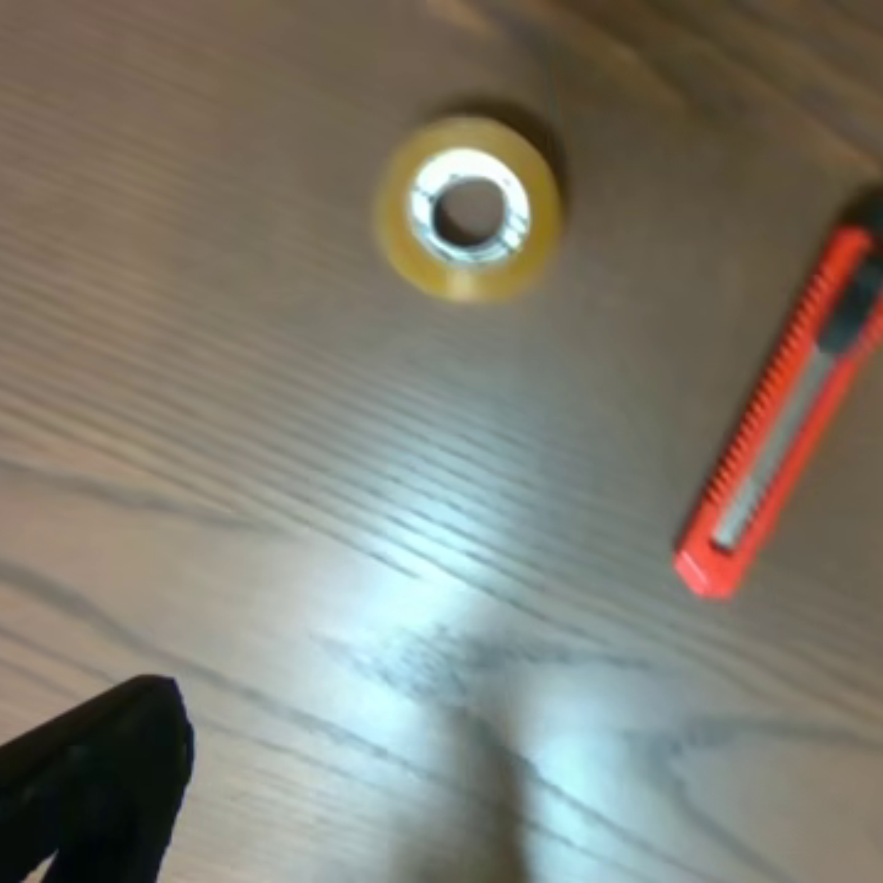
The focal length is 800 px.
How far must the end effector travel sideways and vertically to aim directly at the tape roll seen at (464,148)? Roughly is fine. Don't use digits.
Three centimetres left, then five centimetres up.
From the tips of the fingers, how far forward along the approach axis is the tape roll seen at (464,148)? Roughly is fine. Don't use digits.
Eighteen centimetres.
